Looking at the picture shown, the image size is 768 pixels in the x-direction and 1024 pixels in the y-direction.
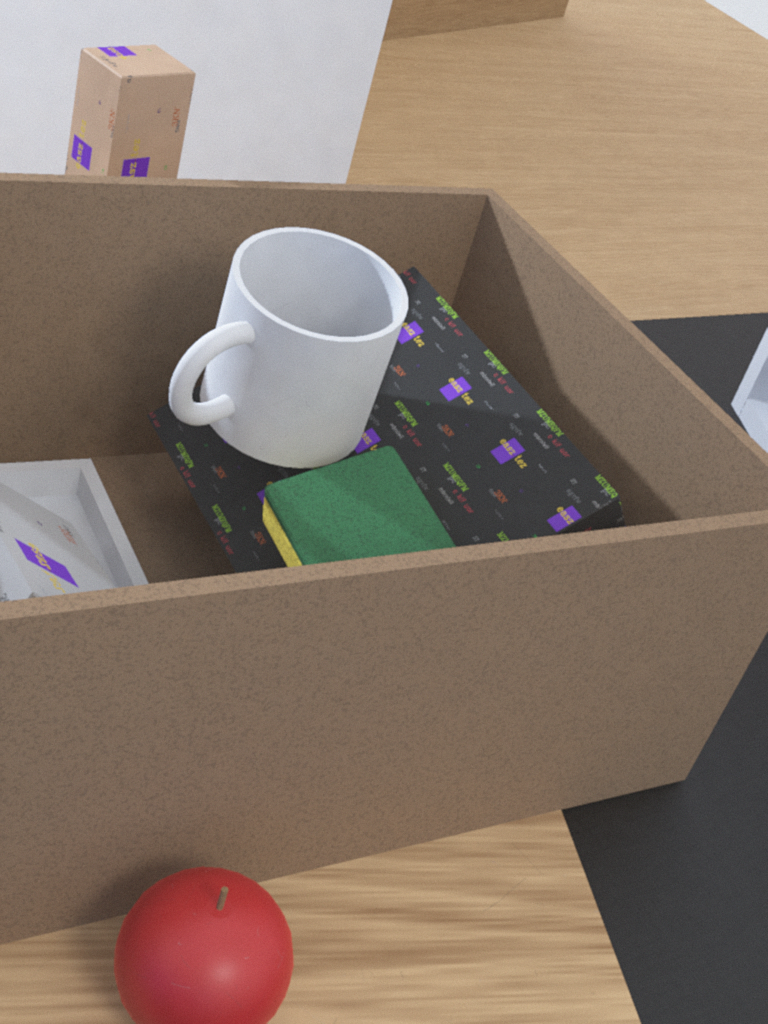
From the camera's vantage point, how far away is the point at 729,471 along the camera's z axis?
644mm

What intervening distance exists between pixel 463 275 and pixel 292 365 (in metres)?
0.241

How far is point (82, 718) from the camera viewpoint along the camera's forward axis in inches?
18.54

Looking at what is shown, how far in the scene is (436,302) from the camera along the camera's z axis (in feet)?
2.376

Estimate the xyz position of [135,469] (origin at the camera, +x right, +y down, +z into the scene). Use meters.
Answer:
(-0.139, -0.024, 0.784)

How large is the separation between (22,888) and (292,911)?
0.383 feet

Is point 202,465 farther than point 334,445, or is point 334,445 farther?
point 202,465

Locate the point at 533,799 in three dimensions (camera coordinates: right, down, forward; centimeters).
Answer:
(6.9, 13.2, 64.5)

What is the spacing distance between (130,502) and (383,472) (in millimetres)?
190

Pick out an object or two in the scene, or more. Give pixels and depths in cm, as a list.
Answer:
- mug (287,367): 60.7 cm

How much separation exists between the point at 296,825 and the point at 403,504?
146 mm

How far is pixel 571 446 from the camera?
64.1 centimetres

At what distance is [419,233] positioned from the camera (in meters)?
0.786

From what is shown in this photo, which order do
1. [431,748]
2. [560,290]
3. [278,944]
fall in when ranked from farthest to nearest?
[560,290] > [431,748] > [278,944]

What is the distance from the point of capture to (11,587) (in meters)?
0.509

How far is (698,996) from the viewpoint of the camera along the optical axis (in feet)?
1.960

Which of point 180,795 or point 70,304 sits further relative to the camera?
point 70,304

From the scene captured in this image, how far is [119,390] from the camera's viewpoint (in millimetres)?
762
